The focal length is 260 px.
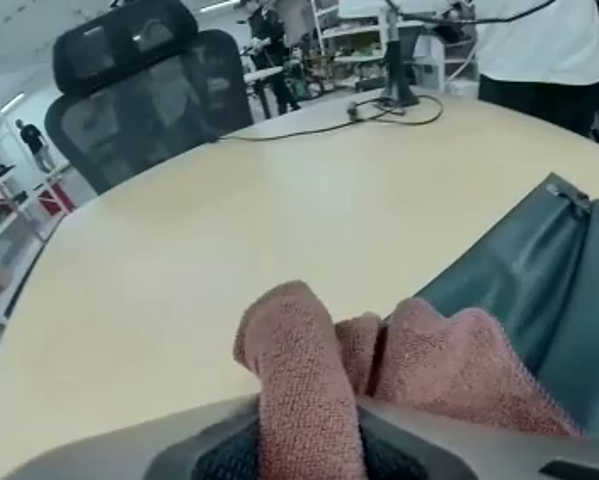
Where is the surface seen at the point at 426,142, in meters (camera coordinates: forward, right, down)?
(0.346, 0.184, -0.146)

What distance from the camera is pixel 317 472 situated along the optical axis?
0.199 ft

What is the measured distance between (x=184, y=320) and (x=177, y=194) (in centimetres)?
26.1

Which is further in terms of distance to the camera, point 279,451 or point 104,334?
point 104,334

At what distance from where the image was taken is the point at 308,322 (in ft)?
0.31

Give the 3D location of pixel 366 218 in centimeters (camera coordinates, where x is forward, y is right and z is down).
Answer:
(23.4, 6.2, -2.0)

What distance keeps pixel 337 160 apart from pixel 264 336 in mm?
298

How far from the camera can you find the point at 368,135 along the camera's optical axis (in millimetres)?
402

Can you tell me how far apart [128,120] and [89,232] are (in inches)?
12.54

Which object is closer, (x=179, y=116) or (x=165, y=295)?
(x=165, y=295)

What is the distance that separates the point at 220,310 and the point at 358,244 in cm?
12.3

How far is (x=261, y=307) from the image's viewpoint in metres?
0.10

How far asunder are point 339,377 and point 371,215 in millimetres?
178

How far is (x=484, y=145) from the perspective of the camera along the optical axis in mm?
312

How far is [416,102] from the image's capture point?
0.51 m

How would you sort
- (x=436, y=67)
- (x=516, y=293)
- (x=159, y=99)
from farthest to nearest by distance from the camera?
1. (x=436, y=67)
2. (x=159, y=99)
3. (x=516, y=293)

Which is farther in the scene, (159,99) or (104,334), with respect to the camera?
(159,99)

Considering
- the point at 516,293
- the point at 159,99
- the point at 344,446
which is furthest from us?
the point at 159,99

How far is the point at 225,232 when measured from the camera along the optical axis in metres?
0.27

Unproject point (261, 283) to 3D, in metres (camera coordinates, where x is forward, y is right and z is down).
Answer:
(0.199, -0.030, 0.034)

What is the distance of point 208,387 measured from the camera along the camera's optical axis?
0.14 metres

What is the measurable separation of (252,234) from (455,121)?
1.334 feet

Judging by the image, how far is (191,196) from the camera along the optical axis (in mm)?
363
